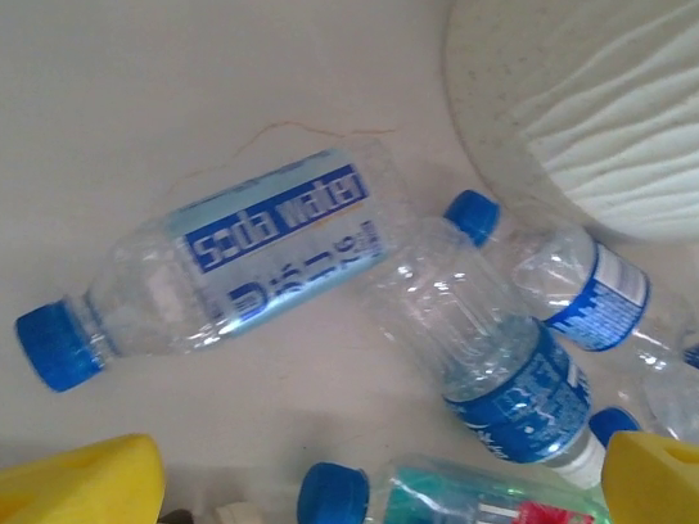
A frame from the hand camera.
Query: Suppose a fan blew on the blue-labelled bottle @ (x=239, y=256) from the side that faces the centre of the picture. Which way would it get pushed, left or right?
Result: Left.
Query: If the two objects switched spots, which would shift right in the camera's view, the blue-capped bottle @ (x=591, y=297) or the blue-labelled bottle @ (x=239, y=256)?
Result: The blue-labelled bottle.
Query: To centre the blue-capped bottle @ (x=591, y=297), which direction would be counterproductive to pan, right or left?
Result: Left.
